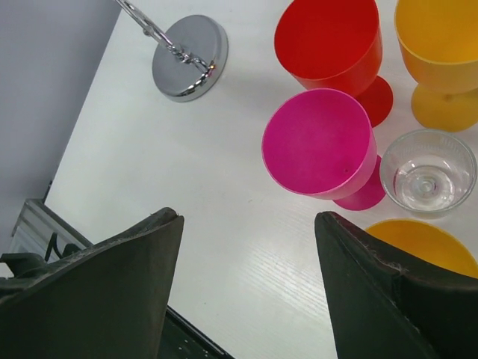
Question: How much reach is still needed along the approach axis to get level with the pink cup at column 322, row 160, in centimetres? Round it. Return JSON.
Answer: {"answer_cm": 13}

Question: How far ahead of the fingertips, in the direction they point, is the yellow goblet at column 461, row 35, in centimetres? Round it. Return JSON.
Answer: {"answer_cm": 17}

Question: Is the yellow goblet at column 461, row 35 leftward or rightward of the gripper? Return JSON.
Answer: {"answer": "right"}

Question: Give me the fingertip distance to the red cup at column 328, row 45. (Unit: centimetres) Round it. Return JSON.
Answer: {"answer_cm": 19}

Question: In this picture, the pink cup at column 322, row 160 is left of the gripper or right? Return JSON.
Answer: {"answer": "right"}

